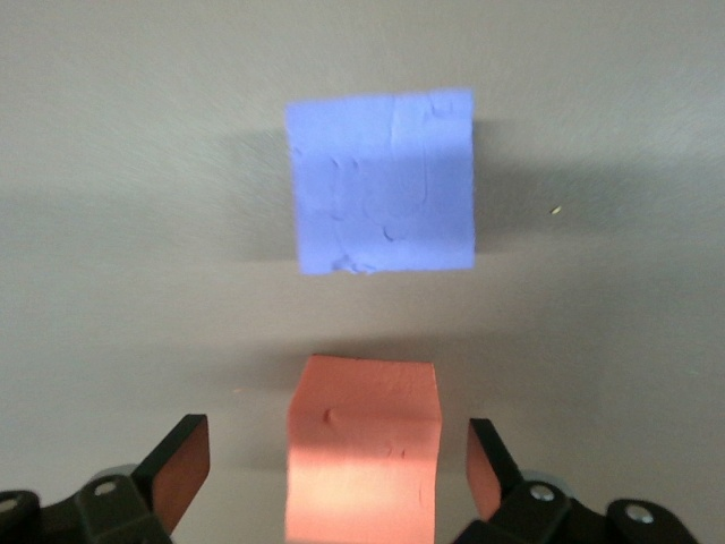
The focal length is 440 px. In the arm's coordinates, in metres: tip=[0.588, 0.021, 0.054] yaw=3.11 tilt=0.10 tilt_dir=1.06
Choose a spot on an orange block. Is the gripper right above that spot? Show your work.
Orange block: pixel (363, 455)
Going straight down, the gripper lands at: (340, 433)
Offset right in the image ≈ 0.008 m
Offset up in the image ≈ -0.009 m
Image right, in the arm's axes = (cos(yaw), sin(yaw)) = (cos(3.11), sin(3.11)) = (-1.000, 0.032)
Image up, in the arm's axes = (-sin(yaw), cos(yaw)) = (-0.032, -1.000)
Move = offset right × image right + offset up × image up = 0.008 × (-1.000, 0.032) + (-0.009) × (-0.032, -1.000) = (-0.008, 0.009) m
New position = tip + move = (0.588, 0.021) + (-0.008, 0.009) = (0.580, 0.030) m
Length of the move = √((-0.008)² + 0.009²) = 0.012 m
Lined up (within 0.02 m)? 0.012 < 0.02, so yes
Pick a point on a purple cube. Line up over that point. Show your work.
Purple cube: pixel (384, 183)
Going straight down, the gripper lands at: (340, 433)
Offset right in the image ≈ 0.018 m
Offset up in the image ≈ 0.096 m
Image right, in the arm's axes = (cos(yaw), sin(yaw)) = (cos(3.11), sin(3.11)) = (-1.000, 0.032)
Image up, in the arm's axes = (-sin(yaw), cos(yaw)) = (-0.032, -1.000)
Move = offset right × image right + offset up × image up = 0.018 × (-1.000, 0.032) + 0.096 × (-0.032, -1.000) = (-0.021, -0.095) m
New position = tip + move = (0.588, 0.021) + (-0.021, -0.095) = (0.567, -0.074) m
Length of the move = √((-0.021)² + (-0.095)²) = 0.097 m
Lined up to begin with (within 0.02 m)? 0.097 ≥ 0.02, so no
